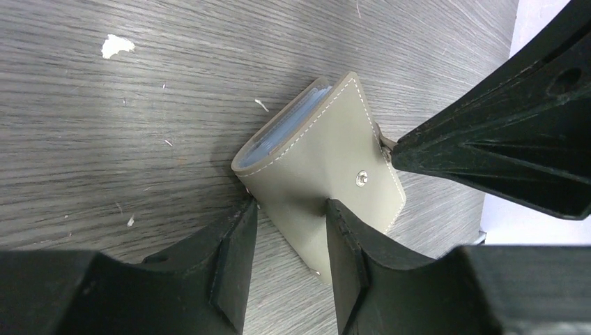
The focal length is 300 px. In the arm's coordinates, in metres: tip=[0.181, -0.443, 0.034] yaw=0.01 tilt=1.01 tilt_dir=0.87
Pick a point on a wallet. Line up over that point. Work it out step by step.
Wallet: at (313, 160)
Going straight down, the gripper lands at: (290, 205)
Gap right in the image ≈ 0.003 m
Gap up in the image ≈ 0.024 m
Image right, in the arm's axes = (cos(yaw), sin(yaw)) = (cos(0.01), sin(0.01)) = (1.000, 0.010)
Image up, in the arm's axes = (-sin(yaw), cos(yaw)) = (-0.010, 1.000)
Move = gap right * image right + gap up * image up = 0.003 * (1.000, 0.010) + 0.024 * (-0.010, 1.000) = (0.003, 0.024) m
Target = tip + move = (0.181, -0.443) + (0.003, 0.024) = (0.184, -0.419) m
Distance to move = sqrt(0.003^2 + 0.024^2) = 0.024 m
Lined up before the move (within 0.02 m)? 0.024 >= 0.02, so no
